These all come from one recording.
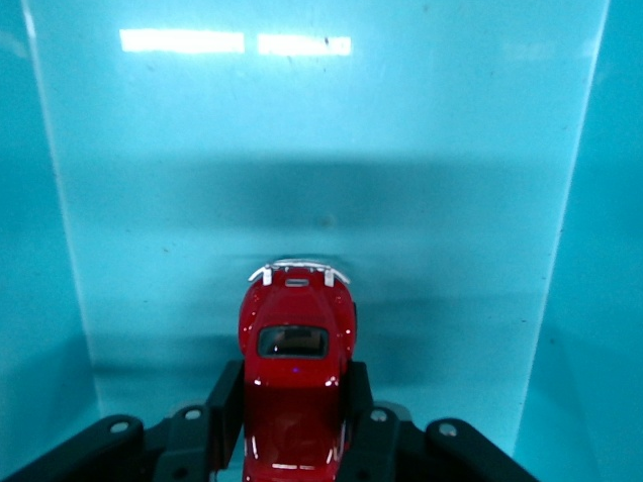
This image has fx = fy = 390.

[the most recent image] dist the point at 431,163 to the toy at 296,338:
0.091 m
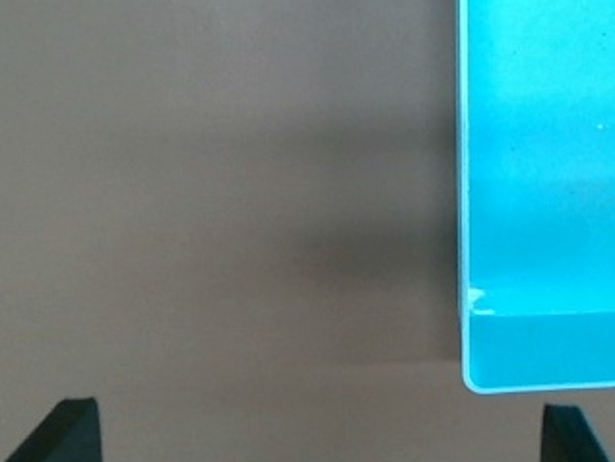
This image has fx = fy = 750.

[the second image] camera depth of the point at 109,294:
0.615 m
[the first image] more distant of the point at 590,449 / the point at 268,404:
The point at 590,449
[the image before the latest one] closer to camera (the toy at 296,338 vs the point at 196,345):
The toy at 296,338
